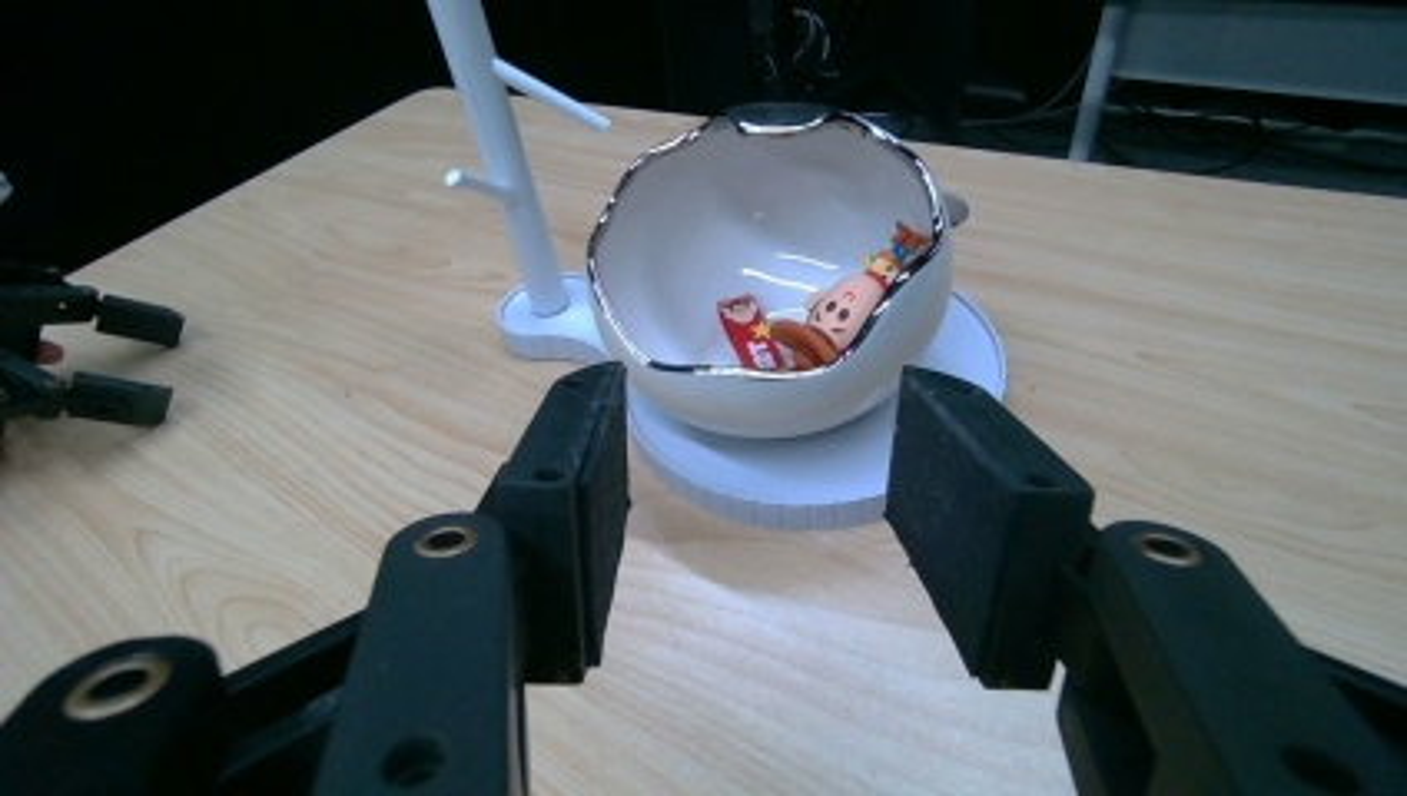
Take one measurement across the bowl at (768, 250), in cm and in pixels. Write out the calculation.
Real span ≈ 12.3 cm
Edges: (769, 107), (769, 436)
Span in pixels = 436 − 107 = 329 px
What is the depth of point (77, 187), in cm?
79.1
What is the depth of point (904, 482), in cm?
10.2
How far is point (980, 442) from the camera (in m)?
0.082
